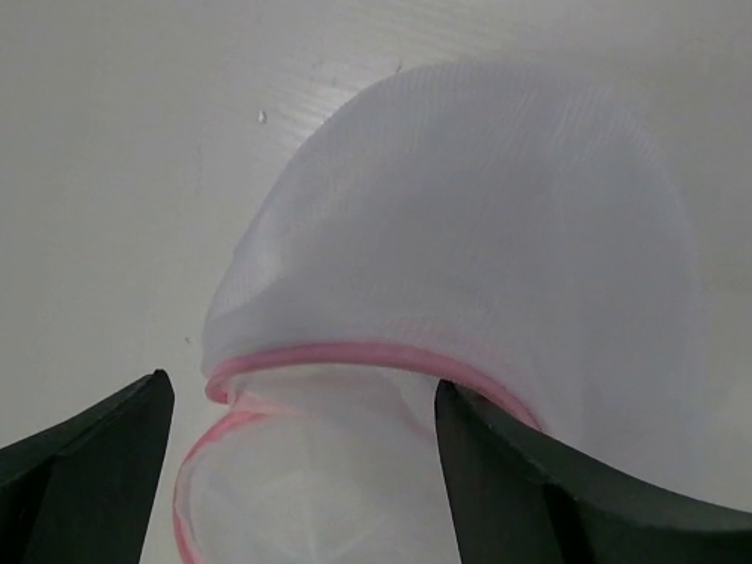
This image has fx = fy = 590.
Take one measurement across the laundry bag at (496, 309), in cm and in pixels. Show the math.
Actual span ≈ 28.7 cm
Edges: (175, 507), (678, 198)
Span in the image = √((678 - 175)² + (507 - 198)²) = 590 px
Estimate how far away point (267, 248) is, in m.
0.279
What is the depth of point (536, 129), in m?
0.244
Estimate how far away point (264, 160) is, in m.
0.274
